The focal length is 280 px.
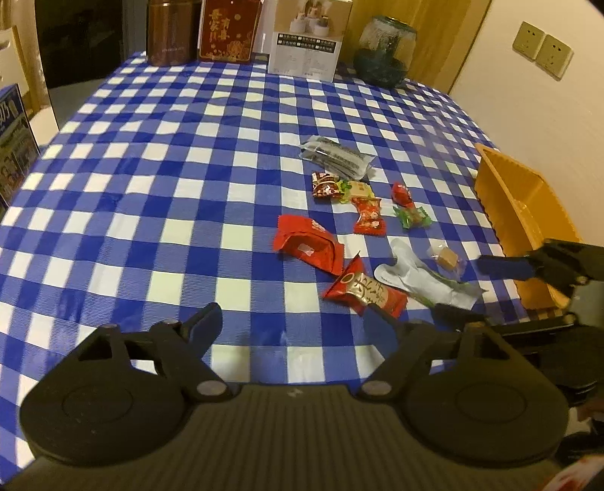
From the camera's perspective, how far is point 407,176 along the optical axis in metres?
0.363

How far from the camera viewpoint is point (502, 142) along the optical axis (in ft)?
1.692

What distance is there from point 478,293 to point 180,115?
436mm

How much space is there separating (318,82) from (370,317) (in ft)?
1.698

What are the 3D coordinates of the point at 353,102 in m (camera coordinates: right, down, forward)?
(0.111, -0.253, 0.475)

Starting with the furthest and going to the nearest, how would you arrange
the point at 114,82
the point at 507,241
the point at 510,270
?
the point at 114,82
the point at 507,241
the point at 510,270

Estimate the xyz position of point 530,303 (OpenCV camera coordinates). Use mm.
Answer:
(293, 81, 249)

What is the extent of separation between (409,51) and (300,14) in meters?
0.262

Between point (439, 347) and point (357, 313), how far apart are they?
0.153 m

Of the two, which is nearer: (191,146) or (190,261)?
(190,261)

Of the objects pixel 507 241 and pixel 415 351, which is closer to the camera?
pixel 415 351

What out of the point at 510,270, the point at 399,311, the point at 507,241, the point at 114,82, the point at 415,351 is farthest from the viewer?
the point at 114,82

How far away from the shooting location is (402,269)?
9.62 inches

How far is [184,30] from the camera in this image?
16.32 inches

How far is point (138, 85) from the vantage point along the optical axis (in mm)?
395

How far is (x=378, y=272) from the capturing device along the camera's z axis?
0.819ft

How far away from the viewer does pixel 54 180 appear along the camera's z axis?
243 millimetres

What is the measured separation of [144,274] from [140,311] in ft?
0.109

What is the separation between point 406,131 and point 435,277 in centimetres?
31.8

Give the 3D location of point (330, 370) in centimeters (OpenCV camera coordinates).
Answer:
(2.8, 10.1, 19.7)

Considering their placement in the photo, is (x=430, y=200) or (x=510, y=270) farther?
(x=430, y=200)

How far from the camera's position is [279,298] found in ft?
0.741

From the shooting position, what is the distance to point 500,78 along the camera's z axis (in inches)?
18.85
